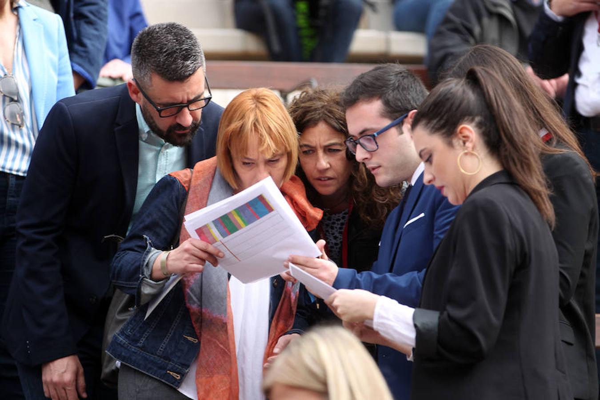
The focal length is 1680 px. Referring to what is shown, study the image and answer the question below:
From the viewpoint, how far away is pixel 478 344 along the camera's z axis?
3.97 m

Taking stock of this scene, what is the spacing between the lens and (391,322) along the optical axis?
4254 millimetres

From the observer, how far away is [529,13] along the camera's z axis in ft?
34.2

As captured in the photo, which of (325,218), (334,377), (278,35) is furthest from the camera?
(278,35)

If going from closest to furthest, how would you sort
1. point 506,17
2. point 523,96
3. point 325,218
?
point 523,96, point 325,218, point 506,17

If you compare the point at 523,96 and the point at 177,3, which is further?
the point at 177,3

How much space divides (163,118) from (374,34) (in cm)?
836

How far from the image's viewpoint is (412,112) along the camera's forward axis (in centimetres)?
543

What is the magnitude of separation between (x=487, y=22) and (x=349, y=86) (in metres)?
4.32

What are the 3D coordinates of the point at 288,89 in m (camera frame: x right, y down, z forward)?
(-0.08, -0.77, 11.70)

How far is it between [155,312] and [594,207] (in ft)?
4.84

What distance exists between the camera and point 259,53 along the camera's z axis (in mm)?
13187

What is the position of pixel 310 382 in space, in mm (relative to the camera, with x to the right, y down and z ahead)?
(20, 356, 3295)

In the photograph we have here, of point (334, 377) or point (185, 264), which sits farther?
point (185, 264)

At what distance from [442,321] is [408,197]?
1278mm

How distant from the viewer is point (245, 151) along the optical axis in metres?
5.52

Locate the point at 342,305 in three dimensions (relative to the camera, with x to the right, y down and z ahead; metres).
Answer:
(0.11, 0.28, 4.45)

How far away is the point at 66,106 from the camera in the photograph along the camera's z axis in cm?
602

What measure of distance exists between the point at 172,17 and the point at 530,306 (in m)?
10.3

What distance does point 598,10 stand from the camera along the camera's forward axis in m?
6.96

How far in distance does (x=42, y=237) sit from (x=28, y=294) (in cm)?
21

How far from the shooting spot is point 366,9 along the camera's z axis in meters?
14.8

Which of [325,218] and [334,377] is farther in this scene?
[325,218]
